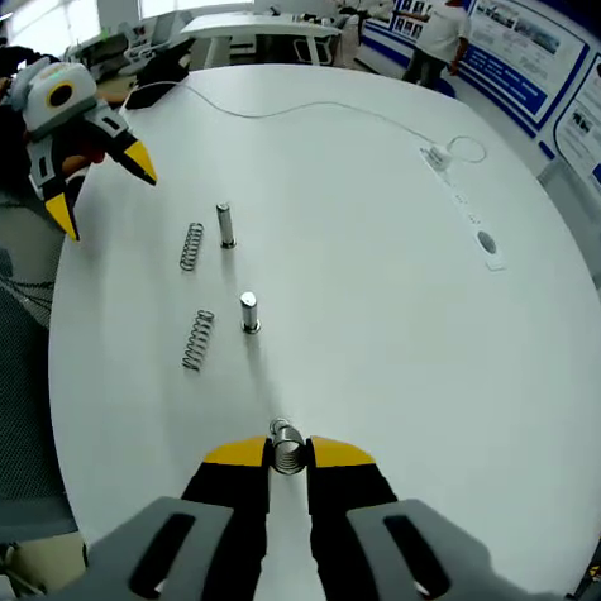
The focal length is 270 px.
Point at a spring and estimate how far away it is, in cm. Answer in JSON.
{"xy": [204, 319], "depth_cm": 23.1}
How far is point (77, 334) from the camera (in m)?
0.212
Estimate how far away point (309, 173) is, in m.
0.317
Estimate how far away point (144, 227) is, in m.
0.264
